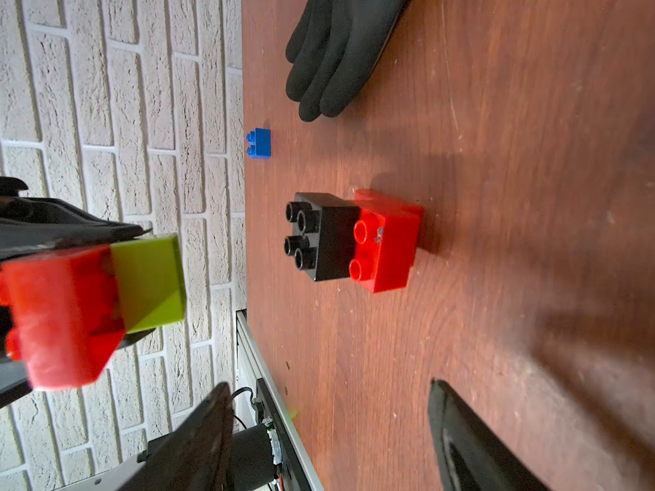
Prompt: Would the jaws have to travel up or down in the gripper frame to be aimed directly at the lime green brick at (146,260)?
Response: Move the gripper up.

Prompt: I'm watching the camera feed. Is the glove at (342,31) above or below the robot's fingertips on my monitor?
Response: The glove at (342,31) appears above the robot's fingertips in the image.

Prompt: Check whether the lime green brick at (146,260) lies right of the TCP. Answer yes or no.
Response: no

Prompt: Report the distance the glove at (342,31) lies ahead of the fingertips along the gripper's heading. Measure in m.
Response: 0.120 metres forward.

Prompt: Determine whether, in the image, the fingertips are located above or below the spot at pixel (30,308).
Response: The fingertips appear below the spot at pixel (30,308) in the image.

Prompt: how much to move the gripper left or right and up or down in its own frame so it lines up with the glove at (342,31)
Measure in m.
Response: It's 0.004 metres right and 0.116 metres up in the gripper's frame.

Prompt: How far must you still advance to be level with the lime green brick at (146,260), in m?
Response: Something like 0.035 metres.

